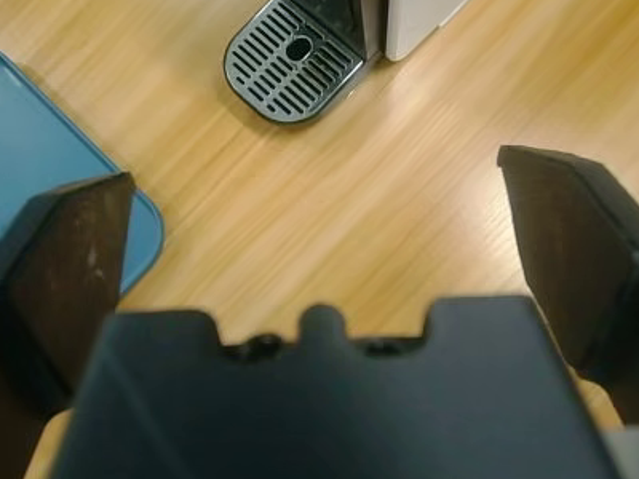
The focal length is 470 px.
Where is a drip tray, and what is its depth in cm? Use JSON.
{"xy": [291, 66], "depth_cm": 32.3}
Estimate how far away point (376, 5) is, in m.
0.265
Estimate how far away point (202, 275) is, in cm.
33.1
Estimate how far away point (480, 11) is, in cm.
34.2
